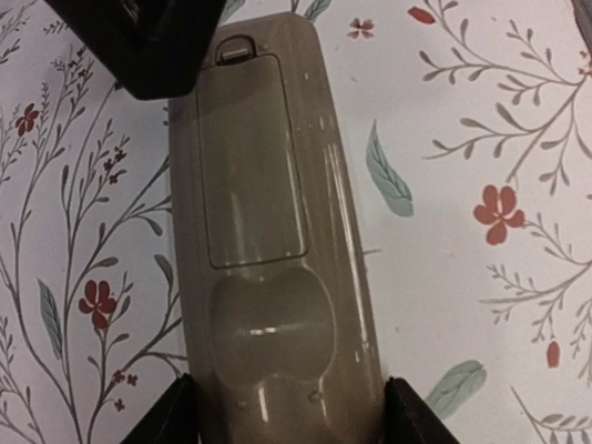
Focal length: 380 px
Is pixel (93, 106) less than 7 centimetres out from the lens? (Y/N)
Answer: N
What's the distance from my viewpoint to pixel (79, 171)? Use a full sentence.
Answer: Pixel (79, 171) is at a depth of 12.2 centimetres.
Pixel (390, 198): more than 6 centimetres from the lens or not? (Y/N)
Answer: Y
camera to pixel (491, 161) distance pls
Use a full sentence.
Answer: Pixel (491, 161) appears at a camera distance of 11.1 centimetres.
